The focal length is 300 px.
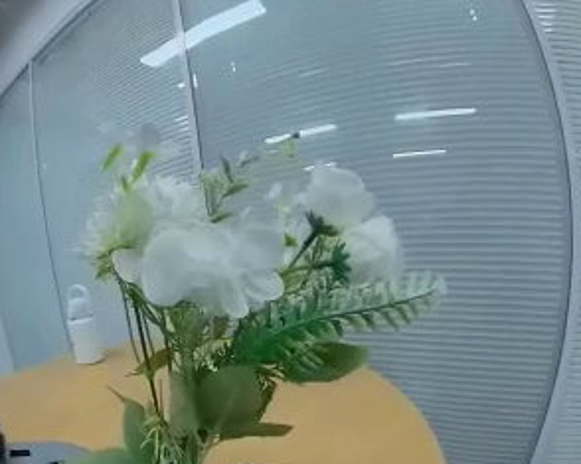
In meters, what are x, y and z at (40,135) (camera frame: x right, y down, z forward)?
(-1.323, -0.649, 1.342)

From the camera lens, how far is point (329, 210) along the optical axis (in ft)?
0.476

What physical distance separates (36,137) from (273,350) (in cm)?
195.9

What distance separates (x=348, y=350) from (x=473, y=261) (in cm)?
79.4

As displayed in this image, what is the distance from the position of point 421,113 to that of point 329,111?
0.253m

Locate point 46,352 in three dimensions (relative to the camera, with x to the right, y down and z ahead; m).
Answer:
(-1.569, 0.708, 1.396)

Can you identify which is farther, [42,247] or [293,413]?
[42,247]

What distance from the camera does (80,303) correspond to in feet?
2.071

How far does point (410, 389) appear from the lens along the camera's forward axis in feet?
2.713

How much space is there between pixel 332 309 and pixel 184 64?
1198 mm

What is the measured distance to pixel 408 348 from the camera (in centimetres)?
83.7

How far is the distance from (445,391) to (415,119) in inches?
29.90

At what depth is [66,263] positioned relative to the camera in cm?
128.3

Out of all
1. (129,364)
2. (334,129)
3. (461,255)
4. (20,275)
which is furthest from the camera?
(20,275)

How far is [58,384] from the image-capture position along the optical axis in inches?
19.20

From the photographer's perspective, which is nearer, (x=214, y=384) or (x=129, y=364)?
(x=214, y=384)

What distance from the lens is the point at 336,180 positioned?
147 millimetres

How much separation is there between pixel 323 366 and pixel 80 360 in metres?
0.774

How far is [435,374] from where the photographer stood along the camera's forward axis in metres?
0.809

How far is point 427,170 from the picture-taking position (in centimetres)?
83.9

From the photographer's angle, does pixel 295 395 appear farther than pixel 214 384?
Yes

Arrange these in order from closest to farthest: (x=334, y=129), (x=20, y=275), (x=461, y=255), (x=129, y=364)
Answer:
(x=129, y=364), (x=461, y=255), (x=334, y=129), (x=20, y=275)

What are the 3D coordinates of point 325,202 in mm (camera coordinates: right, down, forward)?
(16, -14, 145)
